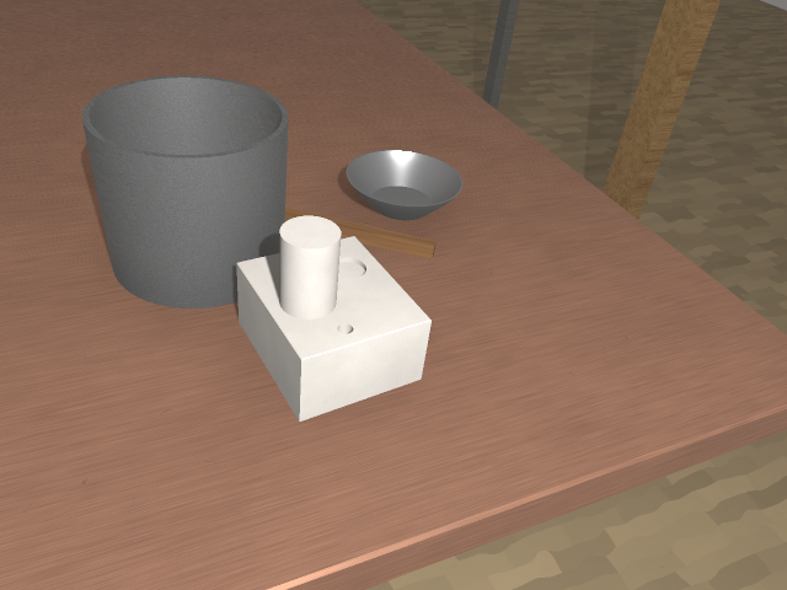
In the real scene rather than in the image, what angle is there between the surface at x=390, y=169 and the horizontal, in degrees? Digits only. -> 48
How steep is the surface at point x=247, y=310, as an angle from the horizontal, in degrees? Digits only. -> 90
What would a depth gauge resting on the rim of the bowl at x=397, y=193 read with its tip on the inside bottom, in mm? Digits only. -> 23
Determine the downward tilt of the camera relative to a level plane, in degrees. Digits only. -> 37
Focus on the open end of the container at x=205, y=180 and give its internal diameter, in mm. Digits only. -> 112
